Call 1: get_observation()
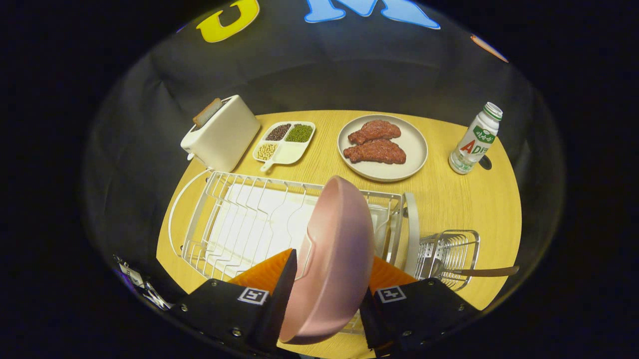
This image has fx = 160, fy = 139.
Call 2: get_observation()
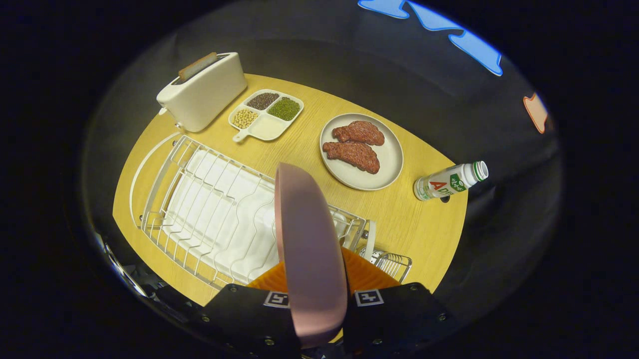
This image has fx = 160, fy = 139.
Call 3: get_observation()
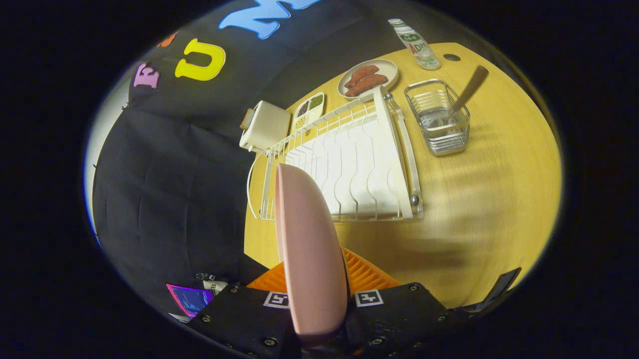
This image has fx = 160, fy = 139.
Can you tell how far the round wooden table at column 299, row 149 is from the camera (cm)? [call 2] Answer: Roughly 34.4 cm.
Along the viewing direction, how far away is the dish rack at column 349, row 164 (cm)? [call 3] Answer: About 35.5 cm.
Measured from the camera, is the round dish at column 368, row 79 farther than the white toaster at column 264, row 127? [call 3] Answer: no
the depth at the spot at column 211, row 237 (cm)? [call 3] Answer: About 81.7 cm from the camera.
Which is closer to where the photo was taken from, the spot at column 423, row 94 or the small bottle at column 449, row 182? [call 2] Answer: The closer one is the small bottle at column 449, row 182.
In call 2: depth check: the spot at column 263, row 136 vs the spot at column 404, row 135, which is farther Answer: I'd go with the spot at column 404, row 135.
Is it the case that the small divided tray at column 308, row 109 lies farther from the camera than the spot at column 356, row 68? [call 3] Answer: yes
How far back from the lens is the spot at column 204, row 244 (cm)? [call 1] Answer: Roughly 30.2 cm from the viewpoint.
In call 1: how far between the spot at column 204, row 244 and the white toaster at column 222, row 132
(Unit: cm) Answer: Around 33.0 cm, point to point.
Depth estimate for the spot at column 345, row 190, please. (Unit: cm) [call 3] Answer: Close to 34.4 cm.
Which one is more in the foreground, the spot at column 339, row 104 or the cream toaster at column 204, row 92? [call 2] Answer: The cream toaster at column 204, row 92, by the look of it.
